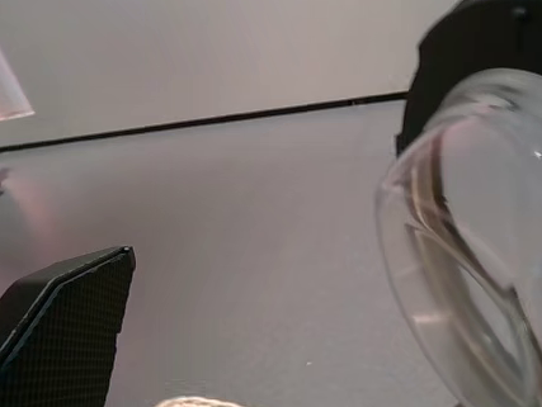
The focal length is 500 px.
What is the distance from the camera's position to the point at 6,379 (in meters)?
0.064

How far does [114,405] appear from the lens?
87.9 centimetres

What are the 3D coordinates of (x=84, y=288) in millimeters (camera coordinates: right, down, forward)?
(-31, 14, 84)

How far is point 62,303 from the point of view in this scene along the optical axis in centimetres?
7.8

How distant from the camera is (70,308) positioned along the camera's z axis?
0.079 m

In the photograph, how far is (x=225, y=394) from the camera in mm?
826

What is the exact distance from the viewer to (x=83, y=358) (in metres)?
0.081

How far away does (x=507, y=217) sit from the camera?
1.067 feet

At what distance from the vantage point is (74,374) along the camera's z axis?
0.078 meters

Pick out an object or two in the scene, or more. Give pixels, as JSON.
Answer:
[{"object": "open porthole door", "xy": [499, 294]}]

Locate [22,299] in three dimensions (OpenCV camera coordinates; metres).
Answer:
(-0.037, 0.015, 0.076)

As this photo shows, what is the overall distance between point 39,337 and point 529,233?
0.308 metres
